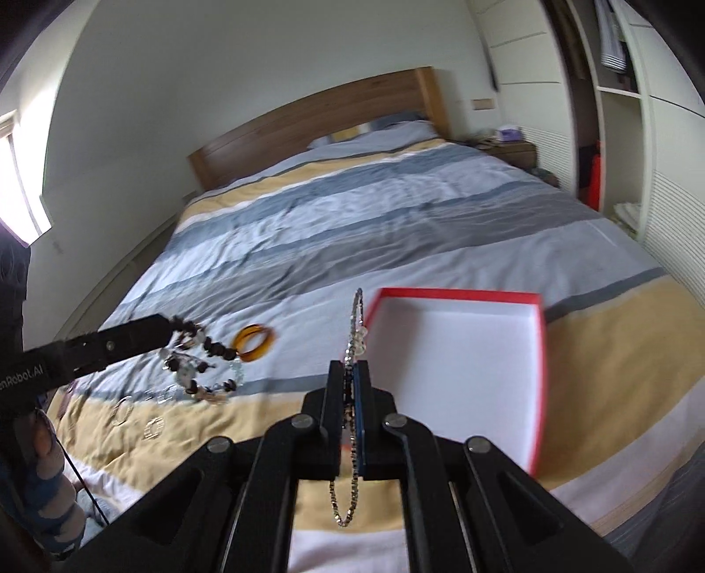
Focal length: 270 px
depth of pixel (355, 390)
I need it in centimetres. 9.9 cm
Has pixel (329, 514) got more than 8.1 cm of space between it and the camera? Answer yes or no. yes
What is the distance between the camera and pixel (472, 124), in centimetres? 150.2 cm
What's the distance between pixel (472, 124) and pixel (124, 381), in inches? 89.1 in
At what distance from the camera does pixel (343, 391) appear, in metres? 0.098 m
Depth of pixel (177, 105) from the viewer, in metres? 1.369 m
